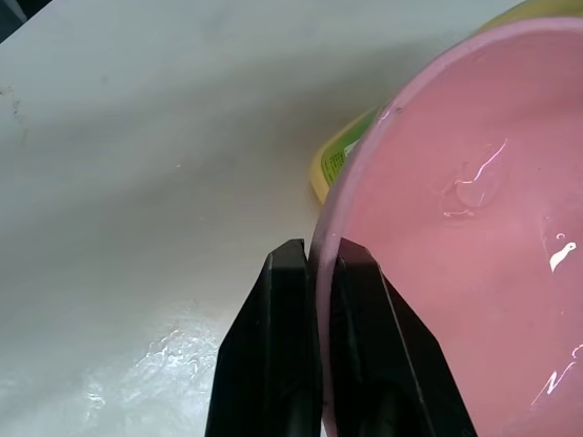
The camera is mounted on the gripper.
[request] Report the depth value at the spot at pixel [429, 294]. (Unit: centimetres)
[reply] 13.5 cm
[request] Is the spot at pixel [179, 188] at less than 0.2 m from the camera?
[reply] no
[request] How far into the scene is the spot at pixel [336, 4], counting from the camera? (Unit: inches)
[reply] 13.8 in
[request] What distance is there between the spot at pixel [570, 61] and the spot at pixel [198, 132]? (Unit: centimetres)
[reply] 23.7 cm
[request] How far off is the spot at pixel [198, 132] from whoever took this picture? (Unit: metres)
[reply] 0.296 m
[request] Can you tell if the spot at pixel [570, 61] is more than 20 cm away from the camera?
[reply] no
